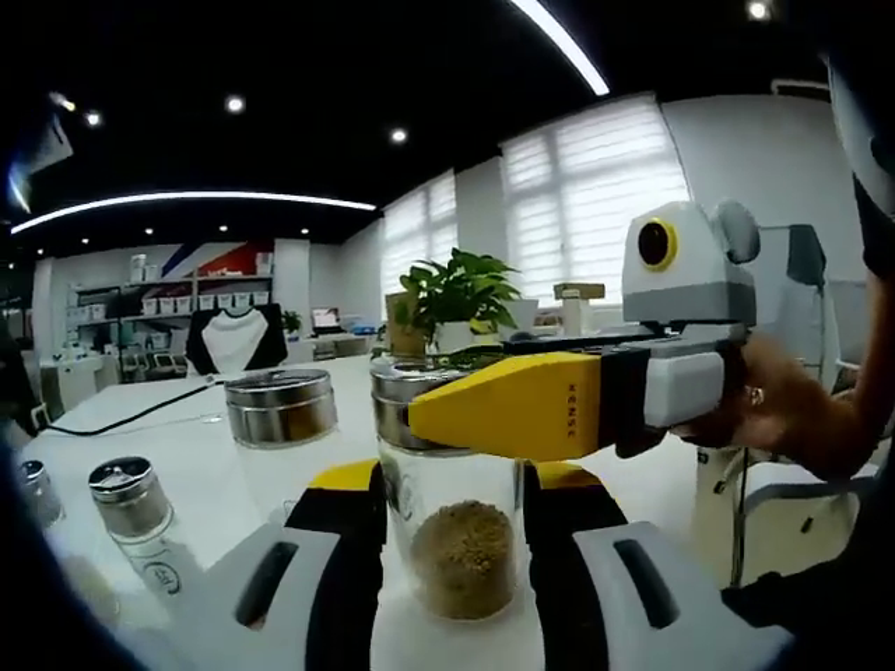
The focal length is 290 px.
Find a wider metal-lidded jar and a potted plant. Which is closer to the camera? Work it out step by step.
Wider metal-lidded jar: at (281, 408), depth ~ 9.6 cm
Potted plant: at (462, 294), depth ~ 86.9 cm
Depths: 9.6 < 86.9
Closer: wider metal-lidded jar
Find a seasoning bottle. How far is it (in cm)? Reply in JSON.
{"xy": [455, 496], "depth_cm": 8.4}
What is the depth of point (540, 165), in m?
2.33
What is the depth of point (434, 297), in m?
0.91
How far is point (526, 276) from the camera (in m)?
2.59
